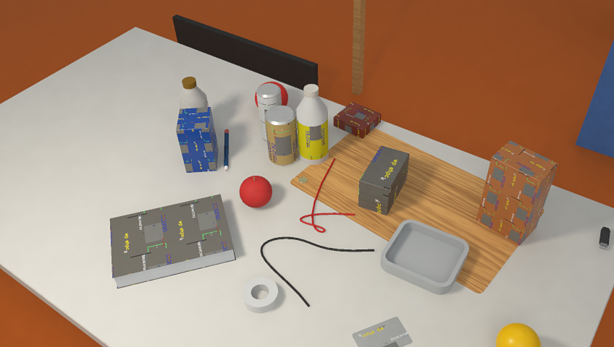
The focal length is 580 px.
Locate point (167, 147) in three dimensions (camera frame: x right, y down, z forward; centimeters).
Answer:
(-32.3, -6.1, 133.8)

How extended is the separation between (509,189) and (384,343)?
0.353 m

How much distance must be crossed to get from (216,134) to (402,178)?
1.500 feet

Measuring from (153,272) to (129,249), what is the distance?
69 millimetres

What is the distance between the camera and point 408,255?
1.075 m

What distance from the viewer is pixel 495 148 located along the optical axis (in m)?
2.592

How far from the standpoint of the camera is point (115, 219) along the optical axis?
3.710ft

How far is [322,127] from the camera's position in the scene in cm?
121.0

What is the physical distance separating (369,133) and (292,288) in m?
0.465

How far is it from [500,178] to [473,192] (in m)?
0.163

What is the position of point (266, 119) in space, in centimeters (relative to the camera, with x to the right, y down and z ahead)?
(-8.4, -11.2, 120.4)

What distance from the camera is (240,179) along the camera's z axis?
1249 millimetres

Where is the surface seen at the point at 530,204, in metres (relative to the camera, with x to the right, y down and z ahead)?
(0.392, 0.055, 1.013)

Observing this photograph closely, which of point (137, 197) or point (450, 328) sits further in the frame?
point (137, 197)

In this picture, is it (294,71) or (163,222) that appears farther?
(294,71)

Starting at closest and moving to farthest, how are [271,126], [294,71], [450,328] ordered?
[450,328] < [271,126] < [294,71]

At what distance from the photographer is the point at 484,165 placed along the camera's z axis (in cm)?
125.3

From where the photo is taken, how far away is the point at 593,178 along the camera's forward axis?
242.9 cm

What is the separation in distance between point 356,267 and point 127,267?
16.37 inches

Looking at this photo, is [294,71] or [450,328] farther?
[294,71]

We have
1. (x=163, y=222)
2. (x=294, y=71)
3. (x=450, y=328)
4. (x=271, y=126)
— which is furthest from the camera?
(x=294, y=71)

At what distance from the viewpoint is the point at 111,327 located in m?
0.991

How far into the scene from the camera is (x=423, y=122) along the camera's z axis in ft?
9.016
